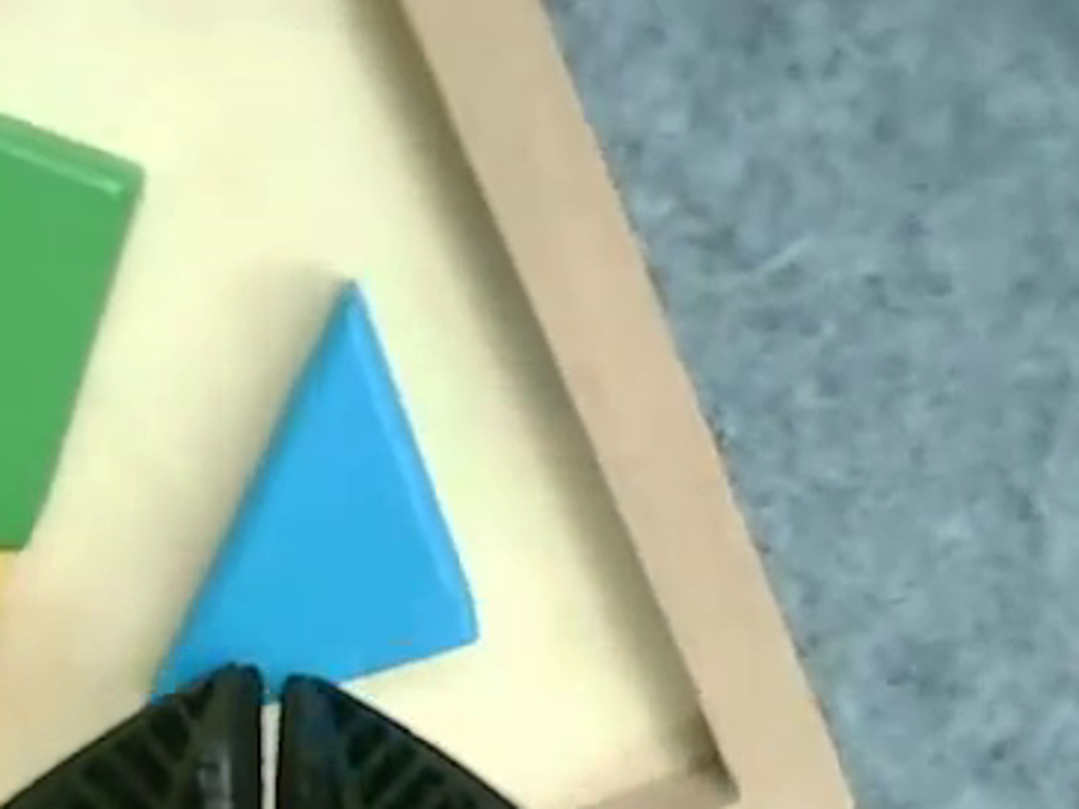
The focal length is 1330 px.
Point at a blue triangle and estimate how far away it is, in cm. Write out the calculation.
Pixel: (333, 582)
Edges: (251, 485), (465, 587)
Span in the image = sqrt((465 - 251)^2 + (587 - 485)^2) = 237 px
Physical span ≈ 2.2 cm
Distance from the camera = focal length * physical span / span in the image = 1330 * 2.2 / 237 = 12.3 cm
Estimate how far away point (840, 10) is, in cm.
11.2
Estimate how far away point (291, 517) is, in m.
0.119
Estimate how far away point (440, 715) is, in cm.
13.2
